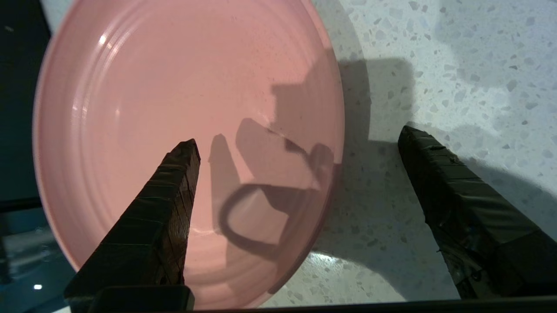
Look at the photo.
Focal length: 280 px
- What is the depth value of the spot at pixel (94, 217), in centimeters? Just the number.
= 17.5
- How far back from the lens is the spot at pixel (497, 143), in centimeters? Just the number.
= 8.7
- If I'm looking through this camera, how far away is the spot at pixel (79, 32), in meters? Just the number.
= 0.163
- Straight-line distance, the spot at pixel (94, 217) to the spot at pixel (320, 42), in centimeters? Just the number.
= 16.8
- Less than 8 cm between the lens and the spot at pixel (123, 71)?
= No
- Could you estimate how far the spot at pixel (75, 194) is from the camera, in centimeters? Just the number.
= 17.6
